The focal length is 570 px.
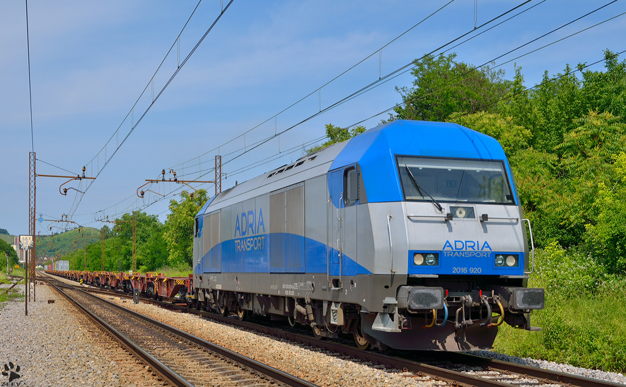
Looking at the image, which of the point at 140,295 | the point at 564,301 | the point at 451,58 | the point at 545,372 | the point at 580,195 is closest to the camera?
the point at 545,372

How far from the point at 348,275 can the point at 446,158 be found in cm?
264

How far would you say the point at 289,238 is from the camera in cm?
1280

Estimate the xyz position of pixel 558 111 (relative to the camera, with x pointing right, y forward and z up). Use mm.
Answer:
(13935, 32469, 4651)

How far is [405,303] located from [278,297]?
5.72m

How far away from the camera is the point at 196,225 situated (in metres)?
21.5

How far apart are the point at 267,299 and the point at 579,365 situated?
7.57 metres

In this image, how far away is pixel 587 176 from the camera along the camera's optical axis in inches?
809

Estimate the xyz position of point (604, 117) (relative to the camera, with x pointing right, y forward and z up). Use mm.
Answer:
(12418, 24328, 3225)

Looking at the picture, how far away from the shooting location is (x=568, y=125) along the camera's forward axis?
1254 inches

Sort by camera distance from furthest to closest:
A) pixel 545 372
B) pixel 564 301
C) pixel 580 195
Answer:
pixel 580 195 → pixel 564 301 → pixel 545 372

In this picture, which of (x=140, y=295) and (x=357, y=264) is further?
(x=140, y=295)

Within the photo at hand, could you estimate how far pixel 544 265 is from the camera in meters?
17.2

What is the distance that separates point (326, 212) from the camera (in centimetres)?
1106

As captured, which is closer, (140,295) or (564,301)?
(564,301)

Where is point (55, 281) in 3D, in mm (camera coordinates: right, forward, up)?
(-32785, 72938, -11227)

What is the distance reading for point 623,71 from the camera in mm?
32438

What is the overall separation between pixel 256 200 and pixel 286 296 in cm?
321

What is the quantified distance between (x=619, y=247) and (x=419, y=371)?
911 centimetres

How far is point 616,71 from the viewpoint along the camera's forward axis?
106 ft

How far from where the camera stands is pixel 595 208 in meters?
18.0

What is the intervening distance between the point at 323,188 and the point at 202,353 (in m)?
4.12

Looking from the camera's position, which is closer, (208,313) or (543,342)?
(543,342)
